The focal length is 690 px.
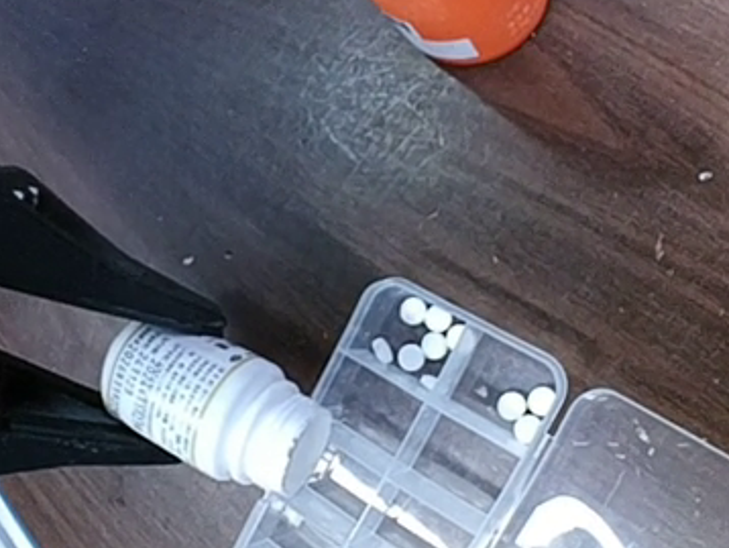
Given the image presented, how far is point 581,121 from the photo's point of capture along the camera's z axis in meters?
0.199

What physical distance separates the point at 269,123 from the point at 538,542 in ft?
0.558

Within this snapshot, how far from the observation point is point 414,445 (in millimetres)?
205

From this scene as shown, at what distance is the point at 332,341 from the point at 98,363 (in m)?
0.110

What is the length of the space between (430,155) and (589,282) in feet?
0.214

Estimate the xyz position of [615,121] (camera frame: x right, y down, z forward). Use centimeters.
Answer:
(7.5, -4.5, 19.4)

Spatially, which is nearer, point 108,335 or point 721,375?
point 721,375

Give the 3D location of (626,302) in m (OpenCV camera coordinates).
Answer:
(0.074, 0.009, 0.187)

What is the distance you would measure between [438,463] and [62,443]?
107 mm

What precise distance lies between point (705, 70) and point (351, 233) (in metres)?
0.124

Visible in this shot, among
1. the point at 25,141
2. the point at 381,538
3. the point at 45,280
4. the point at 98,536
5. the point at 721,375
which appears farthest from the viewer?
the point at 25,141

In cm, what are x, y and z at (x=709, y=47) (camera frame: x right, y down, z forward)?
(10.5, -6.7, 18.3)

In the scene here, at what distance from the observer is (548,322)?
0.642ft

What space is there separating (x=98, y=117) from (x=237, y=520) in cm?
18.4

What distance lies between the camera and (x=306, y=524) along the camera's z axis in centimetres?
21.6

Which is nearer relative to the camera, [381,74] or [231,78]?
[381,74]

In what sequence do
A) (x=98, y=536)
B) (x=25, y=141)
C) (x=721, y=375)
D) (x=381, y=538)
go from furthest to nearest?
(x=25, y=141), (x=98, y=536), (x=381, y=538), (x=721, y=375)

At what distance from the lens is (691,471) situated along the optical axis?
172 mm

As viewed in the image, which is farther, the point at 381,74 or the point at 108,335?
the point at 108,335

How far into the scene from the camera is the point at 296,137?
0.242 metres

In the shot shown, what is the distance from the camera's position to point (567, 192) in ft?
0.650

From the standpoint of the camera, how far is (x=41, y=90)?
315 mm

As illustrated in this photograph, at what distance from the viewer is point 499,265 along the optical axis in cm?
20.4
